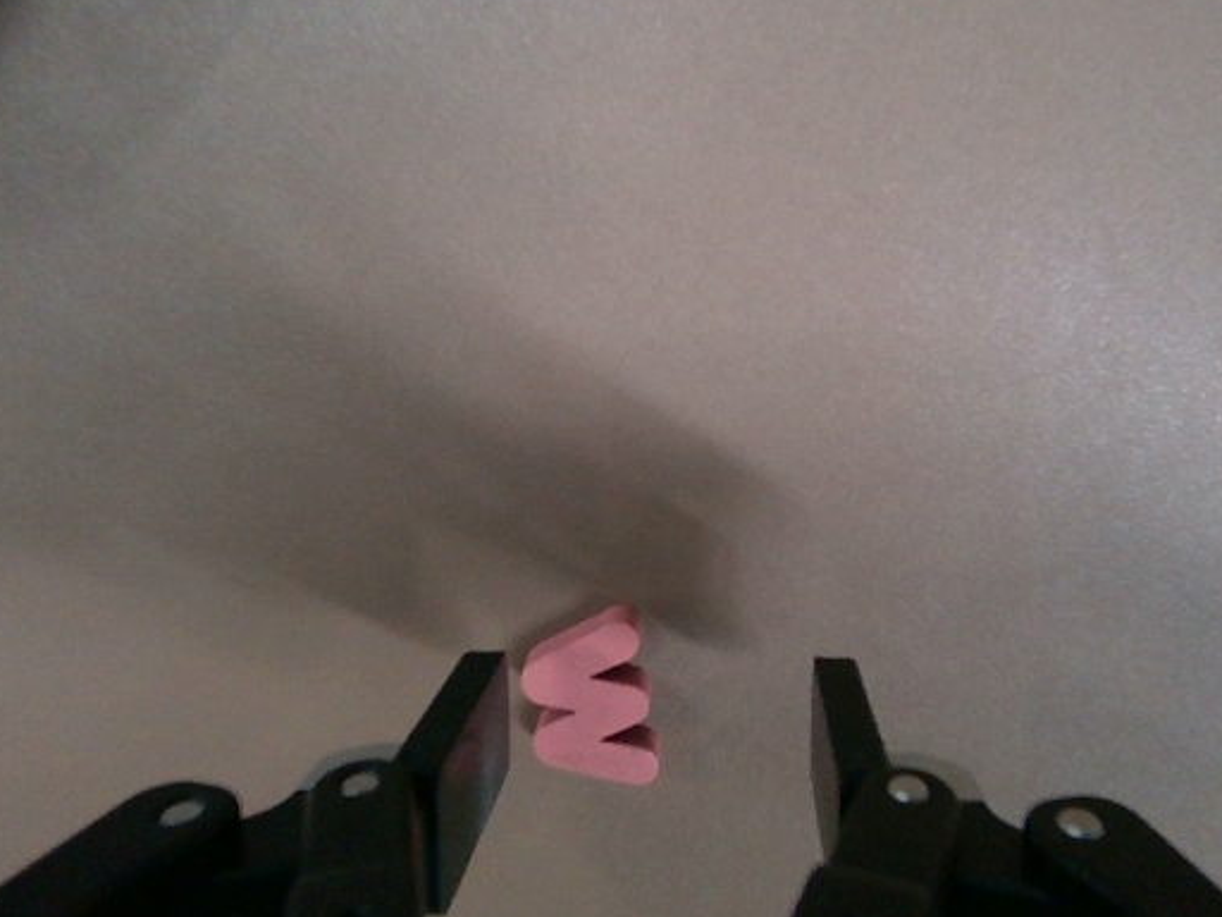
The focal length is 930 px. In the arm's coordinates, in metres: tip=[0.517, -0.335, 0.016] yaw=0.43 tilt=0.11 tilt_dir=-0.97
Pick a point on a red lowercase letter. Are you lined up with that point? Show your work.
Red lowercase letter: at (595, 703)
Going straight down, the gripper lands at: (663, 666)
Offset right in the image ≈ -0.013 m
Offset up in the image ≈ -0.004 m
Image right, in the arm's axes = (cos(yaw), sin(yaw)) = (cos(0.43), sin(0.43)) = (0.909, 0.417)
Image up, in the arm's axes = (-sin(yaw), cos(yaw)) = (-0.417, 0.909)
Move = offset right × image right + offset up × image up = -0.013 × (0.909, 0.417) + (-0.004) × (-0.417, 0.909) = (-0.010, -0.009) m
Goal = tip + move = (0.517, -0.335) + (-0.010, -0.009) = (0.507, -0.344) m
Distance to move = √((-0.010)² + (-0.009)²) = 0.013 m
Lined up (within 0.02 m)? 0.013 < 0.02, so yes
